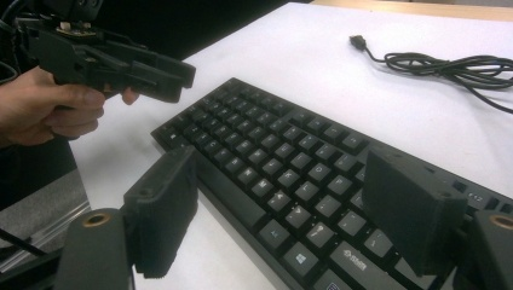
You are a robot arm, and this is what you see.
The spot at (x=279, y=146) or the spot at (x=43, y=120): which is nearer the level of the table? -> spot at (x=279, y=146)
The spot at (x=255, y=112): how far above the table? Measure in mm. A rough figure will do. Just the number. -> 22
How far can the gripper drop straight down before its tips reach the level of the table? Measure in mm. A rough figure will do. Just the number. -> 98
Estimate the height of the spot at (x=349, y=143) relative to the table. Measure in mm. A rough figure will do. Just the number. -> 23
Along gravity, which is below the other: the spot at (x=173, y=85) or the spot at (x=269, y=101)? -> spot at (x=269, y=101)
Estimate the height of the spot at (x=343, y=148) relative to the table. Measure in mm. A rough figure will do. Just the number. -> 20
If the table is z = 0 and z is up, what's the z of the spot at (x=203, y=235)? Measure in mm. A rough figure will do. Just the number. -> 0
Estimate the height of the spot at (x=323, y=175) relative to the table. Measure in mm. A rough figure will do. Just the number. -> 22
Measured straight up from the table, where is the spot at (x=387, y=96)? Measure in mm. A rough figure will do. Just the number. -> 0
